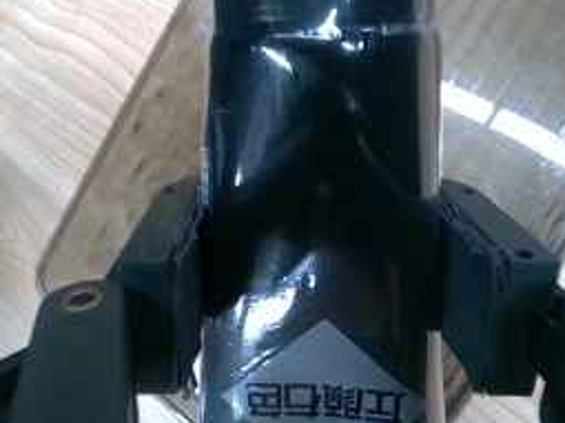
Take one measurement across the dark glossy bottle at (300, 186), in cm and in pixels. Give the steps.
Actual span: about 3.9 cm
Edge pixels: (204, 186), (435, 186)
Apparent span = 435 - 204 = 231 px
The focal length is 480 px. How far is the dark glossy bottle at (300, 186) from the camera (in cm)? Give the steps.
Distance = focal length * actual span / apparent span = 480 * 3.9 / 231 = 8.1 cm
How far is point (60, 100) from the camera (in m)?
0.294
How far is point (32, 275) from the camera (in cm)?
29.7
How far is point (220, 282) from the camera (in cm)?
8.3
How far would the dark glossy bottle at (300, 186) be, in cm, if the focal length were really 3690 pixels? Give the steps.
Distance = focal length * actual span / apparent span = 3690 * 3.9 / 231 = 62.3 cm
